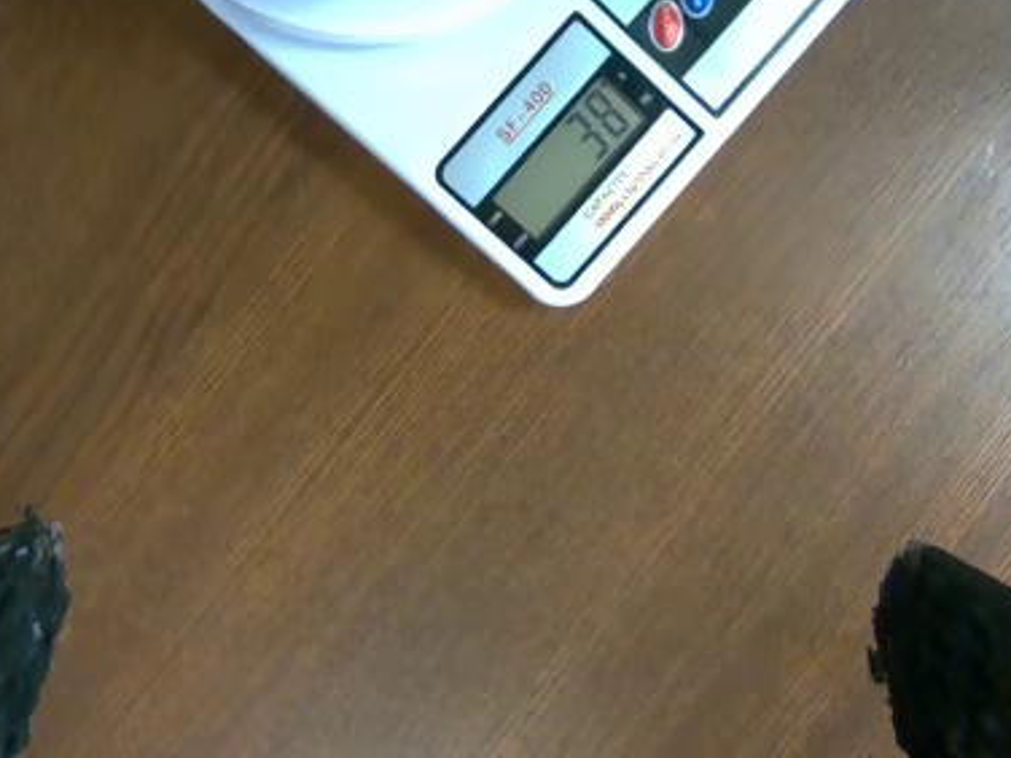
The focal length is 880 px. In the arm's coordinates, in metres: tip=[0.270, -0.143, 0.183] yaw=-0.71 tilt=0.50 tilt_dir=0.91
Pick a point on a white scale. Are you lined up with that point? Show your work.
White scale: at (547, 68)
Going straight down, the gripper lands at: (495, 403)
Offset right in the picture: about 0.015 m
Offset up in the picture: about 0.105 m
Picture right, in the arm's axes = (cos(yaw), sin(yaw)) = (cos(-0.71), sin(-0.71)) = (0.758, -0.652)
Picture up, in the arm's axes = (-sin(yaw), cos(yaw)) = (0.652, 0.758)
Move = offset right * picture right + offset up * picture up = 0.015 * (0.758, -0.652) + 0.105 * (0.652, 0.758) = (0.080, 0.070) m
New position = tip + move = (0.270, -0.143) + (0.080, 0.070) = (0.350, -0.073) m
Length of the move = sqrt(0.080^2 + 0.070^2) = 0.106 m
Lined up (within 0.02 m)? 0.106 >= 0.02, so no
